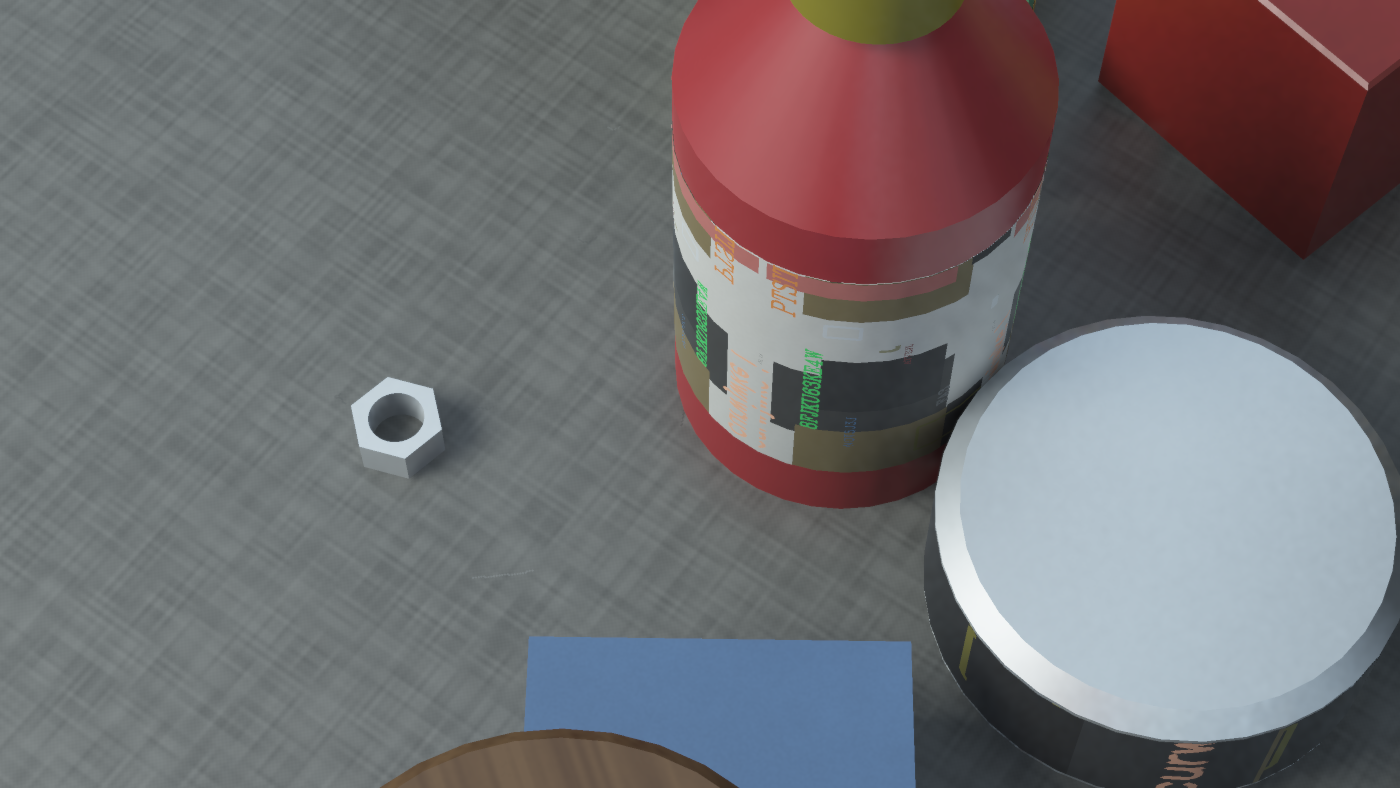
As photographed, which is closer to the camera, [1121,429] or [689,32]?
[689,32]

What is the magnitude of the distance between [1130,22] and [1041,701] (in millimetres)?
152

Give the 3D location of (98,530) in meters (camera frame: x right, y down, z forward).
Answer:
(-0.115, 0.026, 0.492)

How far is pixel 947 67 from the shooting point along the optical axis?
40.4cm

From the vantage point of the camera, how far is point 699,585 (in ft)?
1.596

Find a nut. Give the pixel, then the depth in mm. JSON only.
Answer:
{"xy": [390, 405], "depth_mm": 501}

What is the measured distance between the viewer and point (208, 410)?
50.5 centimetres

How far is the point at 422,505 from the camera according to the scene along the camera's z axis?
1.623ft

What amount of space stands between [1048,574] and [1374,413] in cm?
9.5

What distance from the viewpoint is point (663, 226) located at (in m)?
0.527

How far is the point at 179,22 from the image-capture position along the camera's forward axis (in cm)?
55.3

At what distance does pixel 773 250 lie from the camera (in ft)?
1.387

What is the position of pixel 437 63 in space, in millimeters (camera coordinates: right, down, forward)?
(-56, -70, 547)

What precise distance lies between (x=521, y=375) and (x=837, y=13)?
140 millimetres

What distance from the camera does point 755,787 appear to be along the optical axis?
1.415 feet

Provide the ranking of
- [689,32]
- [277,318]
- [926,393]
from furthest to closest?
[277,318] > [926,393] > [689,32]

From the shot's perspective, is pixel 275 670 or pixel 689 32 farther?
pixel 275 670

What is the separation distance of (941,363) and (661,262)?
0.088m
